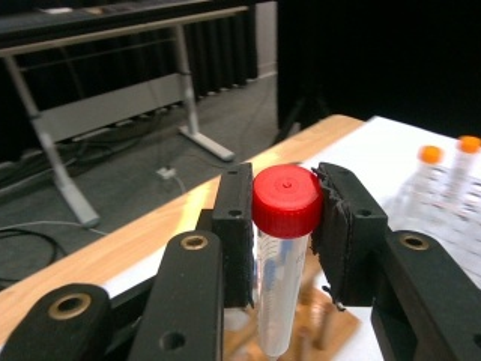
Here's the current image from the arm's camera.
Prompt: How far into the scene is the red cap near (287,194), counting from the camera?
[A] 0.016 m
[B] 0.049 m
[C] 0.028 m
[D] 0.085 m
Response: [D]

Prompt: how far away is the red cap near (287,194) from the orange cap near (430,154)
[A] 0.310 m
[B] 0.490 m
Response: [A]

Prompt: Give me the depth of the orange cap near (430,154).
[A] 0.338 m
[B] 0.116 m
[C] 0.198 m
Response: [A]

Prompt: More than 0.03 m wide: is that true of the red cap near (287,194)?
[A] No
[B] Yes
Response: [A]

